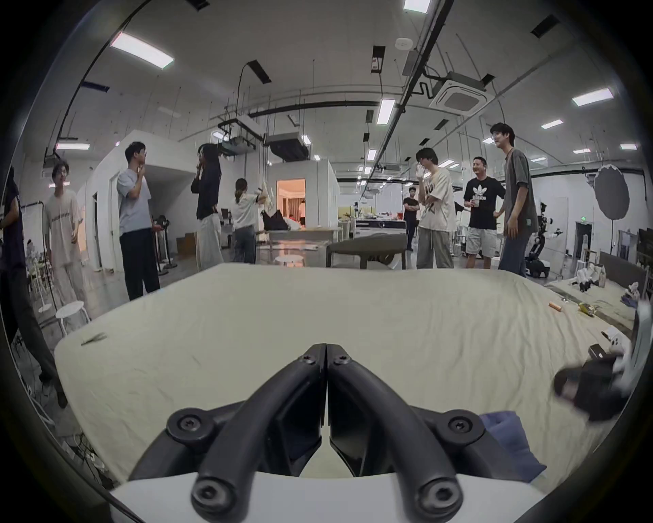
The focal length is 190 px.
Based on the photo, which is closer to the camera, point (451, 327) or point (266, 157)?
point (451, 327)

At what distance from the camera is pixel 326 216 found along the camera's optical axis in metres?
6.942

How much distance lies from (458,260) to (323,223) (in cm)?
470.3

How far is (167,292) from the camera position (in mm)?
651

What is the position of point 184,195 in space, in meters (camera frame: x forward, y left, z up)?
(4.498, 4.258, 1.982)

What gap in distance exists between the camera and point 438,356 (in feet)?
1.130

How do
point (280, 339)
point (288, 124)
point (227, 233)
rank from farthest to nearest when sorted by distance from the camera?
point (288, 124) > point (227, 233) > point (280, 339)

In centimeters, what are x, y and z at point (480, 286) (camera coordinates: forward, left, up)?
(72.0, -72.9, -11.7)

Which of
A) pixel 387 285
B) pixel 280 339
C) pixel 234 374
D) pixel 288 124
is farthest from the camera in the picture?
pixel 288 124

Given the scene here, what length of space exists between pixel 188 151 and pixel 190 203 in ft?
4.998

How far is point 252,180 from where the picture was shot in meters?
6.215

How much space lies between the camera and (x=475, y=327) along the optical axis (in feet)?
1.399

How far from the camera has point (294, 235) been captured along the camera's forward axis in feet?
6.855

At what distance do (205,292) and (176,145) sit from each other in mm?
5341

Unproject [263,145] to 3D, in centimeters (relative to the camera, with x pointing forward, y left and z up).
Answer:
(556.3, 216.0, 393.5)

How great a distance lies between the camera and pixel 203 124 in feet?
17.755

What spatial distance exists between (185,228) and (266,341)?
604.5cm

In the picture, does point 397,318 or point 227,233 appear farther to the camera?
point 227,233

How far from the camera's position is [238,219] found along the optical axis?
8.054 feet

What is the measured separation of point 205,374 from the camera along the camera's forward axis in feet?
0.946

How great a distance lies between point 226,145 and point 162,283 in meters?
4.860

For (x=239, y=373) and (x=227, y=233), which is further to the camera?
(x=227, y=233)

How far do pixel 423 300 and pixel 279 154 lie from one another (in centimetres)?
672.6
